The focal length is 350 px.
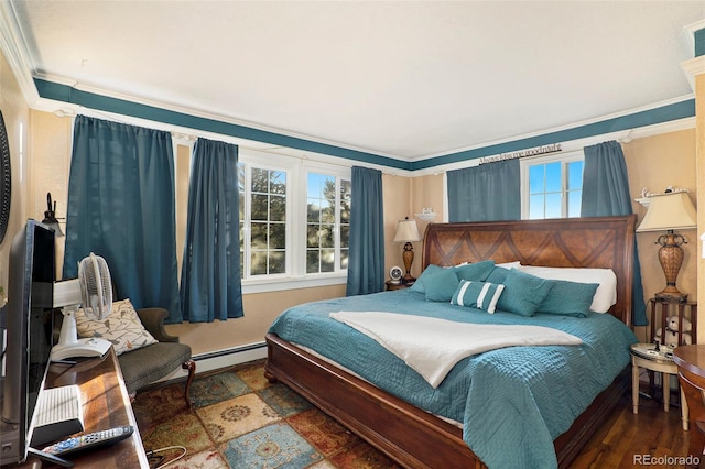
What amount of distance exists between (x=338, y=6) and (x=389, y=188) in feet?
10.9

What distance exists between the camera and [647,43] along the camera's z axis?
2104mm

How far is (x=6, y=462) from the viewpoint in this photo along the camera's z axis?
81cm

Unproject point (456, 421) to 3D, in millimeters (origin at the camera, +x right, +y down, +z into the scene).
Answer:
(501, 898, 1688)

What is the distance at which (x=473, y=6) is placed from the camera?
69.9 inches

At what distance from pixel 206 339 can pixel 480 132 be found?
3.62m

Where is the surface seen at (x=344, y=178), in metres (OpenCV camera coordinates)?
(-0.11, -0.73, 4.58)

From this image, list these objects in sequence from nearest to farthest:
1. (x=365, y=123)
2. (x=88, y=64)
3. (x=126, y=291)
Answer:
(x=88, y=64) < (x=126, y=291) < (x=365, y=123)

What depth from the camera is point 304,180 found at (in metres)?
4.17

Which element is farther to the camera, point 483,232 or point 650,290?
point 483,232

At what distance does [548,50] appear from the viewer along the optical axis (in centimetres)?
218

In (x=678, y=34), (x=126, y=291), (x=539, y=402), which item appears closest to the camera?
(x=539, y=402)

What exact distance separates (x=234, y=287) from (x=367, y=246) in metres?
1.77

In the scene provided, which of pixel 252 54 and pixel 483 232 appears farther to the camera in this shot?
pixel 483 232

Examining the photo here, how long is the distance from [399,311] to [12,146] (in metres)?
2.87

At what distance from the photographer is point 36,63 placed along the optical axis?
7.90 feet

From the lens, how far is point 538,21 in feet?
6.23

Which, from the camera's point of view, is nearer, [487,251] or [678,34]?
[678,34]

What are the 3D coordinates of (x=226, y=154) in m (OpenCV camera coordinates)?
(-1.25, -0.79, 3.48)

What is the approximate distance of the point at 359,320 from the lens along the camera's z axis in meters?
2.46

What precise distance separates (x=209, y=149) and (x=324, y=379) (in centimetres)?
237

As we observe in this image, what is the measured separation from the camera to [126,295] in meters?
2.88

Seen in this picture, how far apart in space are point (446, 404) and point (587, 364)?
999 millimetres
